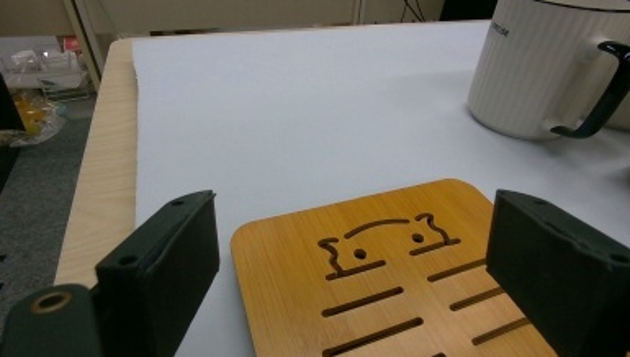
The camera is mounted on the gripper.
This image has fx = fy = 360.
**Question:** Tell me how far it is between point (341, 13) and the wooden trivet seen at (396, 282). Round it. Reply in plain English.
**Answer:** Straight line: 179 cm.

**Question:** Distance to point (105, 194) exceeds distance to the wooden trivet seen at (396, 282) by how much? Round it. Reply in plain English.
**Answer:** By about 8 cm.

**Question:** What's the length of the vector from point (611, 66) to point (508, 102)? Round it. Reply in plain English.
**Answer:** It comes to 6 cm.

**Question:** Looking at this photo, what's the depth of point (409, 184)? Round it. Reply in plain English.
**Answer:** It's roughly 23 cm from the lens.

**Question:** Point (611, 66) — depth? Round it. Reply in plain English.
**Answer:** Looks like 22 cm.

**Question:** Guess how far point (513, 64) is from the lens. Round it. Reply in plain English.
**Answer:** About 25 cm.

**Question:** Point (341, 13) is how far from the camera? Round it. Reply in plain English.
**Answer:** It's roughly 173 cm from the lens.

